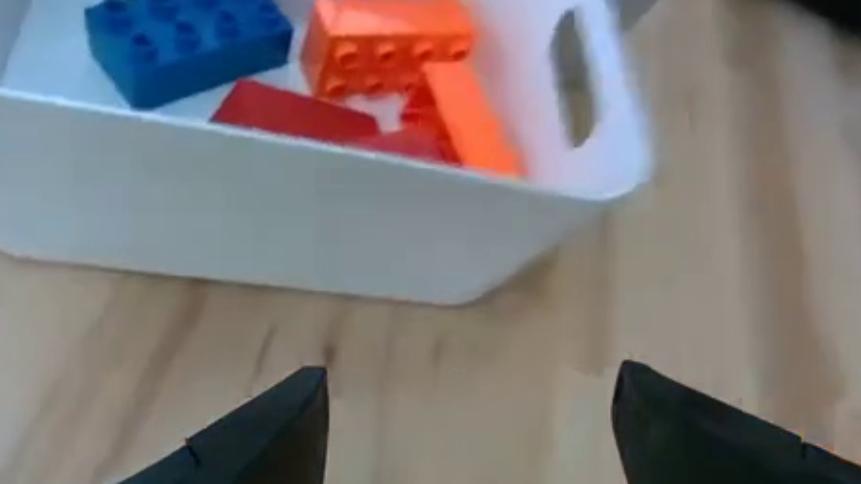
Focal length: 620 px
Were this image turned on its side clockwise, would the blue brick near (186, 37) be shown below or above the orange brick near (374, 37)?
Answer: Above
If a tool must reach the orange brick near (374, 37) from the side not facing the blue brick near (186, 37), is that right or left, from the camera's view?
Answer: Right
